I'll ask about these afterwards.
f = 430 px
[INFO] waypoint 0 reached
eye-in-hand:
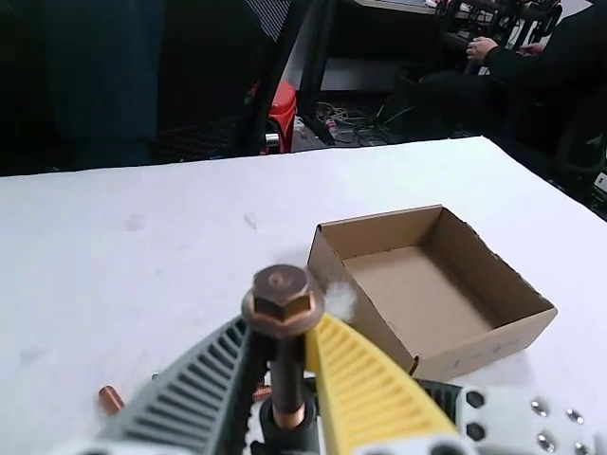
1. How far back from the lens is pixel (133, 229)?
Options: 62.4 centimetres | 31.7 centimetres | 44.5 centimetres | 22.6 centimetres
44.5 centimetres
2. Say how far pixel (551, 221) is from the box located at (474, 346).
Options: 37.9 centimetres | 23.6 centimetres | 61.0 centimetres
37.9 centimetres
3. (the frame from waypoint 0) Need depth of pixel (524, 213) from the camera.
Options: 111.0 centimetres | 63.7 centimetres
63.7 centimetres
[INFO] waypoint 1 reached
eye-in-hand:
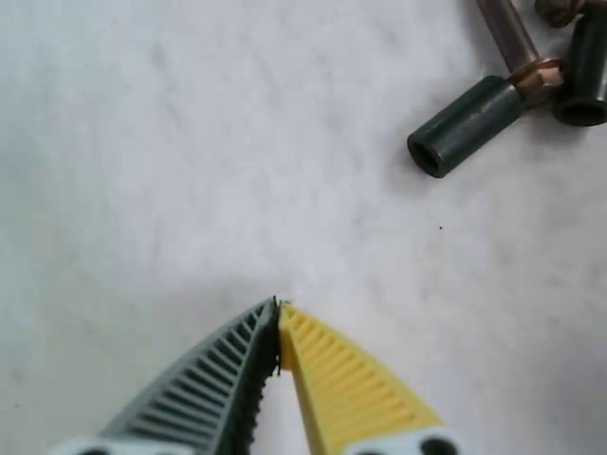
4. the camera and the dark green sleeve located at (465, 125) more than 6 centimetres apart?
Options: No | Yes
Yes
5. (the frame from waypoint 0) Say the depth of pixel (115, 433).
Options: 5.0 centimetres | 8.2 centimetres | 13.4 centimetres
8.2 centimetres
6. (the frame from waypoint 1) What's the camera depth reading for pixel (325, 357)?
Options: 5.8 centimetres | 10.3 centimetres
10.3 centimetres
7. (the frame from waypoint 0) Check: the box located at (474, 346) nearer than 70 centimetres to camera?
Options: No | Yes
Yes
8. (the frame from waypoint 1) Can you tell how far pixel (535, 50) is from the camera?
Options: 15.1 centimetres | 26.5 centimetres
15.1 centimetres
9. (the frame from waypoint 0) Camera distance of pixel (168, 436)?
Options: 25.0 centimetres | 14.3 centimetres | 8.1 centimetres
8.1 centimetres
